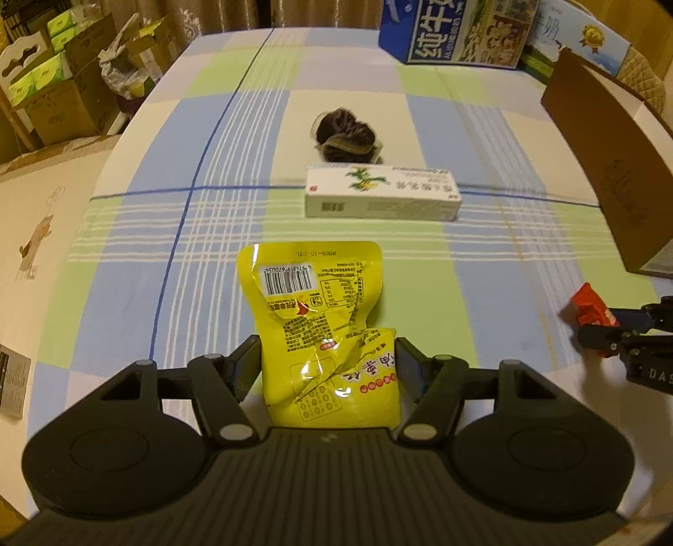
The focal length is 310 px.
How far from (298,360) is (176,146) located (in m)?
0.27

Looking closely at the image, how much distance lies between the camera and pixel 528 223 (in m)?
0.26

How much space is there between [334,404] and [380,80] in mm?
404

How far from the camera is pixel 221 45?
1.435ft

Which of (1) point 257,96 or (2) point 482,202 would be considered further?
(1) point 257,96

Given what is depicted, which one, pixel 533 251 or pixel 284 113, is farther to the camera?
pixel 284 113

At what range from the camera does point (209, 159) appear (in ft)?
0.92

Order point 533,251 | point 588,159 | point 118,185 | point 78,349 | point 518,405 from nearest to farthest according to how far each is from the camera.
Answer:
point 518,405 → point 78,349 → point 533,251 → point 118,185 → point 588,159

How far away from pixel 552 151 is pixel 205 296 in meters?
0.44

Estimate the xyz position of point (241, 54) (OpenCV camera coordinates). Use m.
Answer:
(-0.143, -0.345, 0.412)

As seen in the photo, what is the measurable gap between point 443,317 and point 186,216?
8.58 inches

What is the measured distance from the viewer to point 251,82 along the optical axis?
1.177 ft

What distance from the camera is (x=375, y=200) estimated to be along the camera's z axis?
235mm

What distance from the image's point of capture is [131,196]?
255mm

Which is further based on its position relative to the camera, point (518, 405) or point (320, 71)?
point (320, 71)

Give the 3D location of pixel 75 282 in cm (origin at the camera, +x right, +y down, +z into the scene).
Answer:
(-22.0, 1.3, 20.7)

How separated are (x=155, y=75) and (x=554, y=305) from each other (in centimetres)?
112.4

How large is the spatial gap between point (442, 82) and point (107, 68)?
0.97 meters

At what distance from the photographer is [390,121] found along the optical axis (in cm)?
32.0

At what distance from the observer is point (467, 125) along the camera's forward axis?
32.9cm

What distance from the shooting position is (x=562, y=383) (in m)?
0.18

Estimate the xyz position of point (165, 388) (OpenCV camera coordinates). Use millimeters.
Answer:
(-52, 39, 84)

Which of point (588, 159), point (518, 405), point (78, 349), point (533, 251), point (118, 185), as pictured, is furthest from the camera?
point (588, 159)
